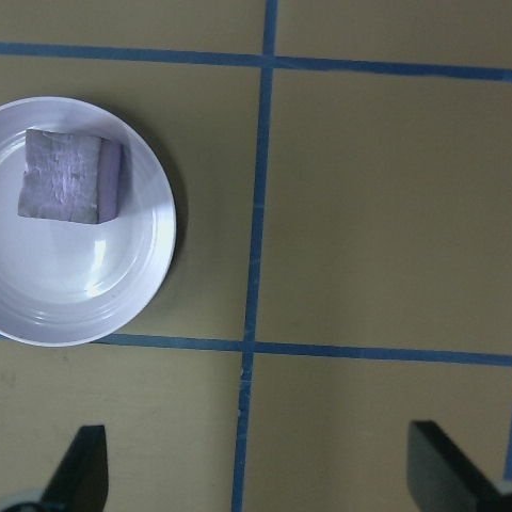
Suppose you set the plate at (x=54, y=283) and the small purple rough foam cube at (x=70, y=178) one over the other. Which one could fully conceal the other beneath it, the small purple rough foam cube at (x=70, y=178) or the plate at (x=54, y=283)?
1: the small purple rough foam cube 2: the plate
2
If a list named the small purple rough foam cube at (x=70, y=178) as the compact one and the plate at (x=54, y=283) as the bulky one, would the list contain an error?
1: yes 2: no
2
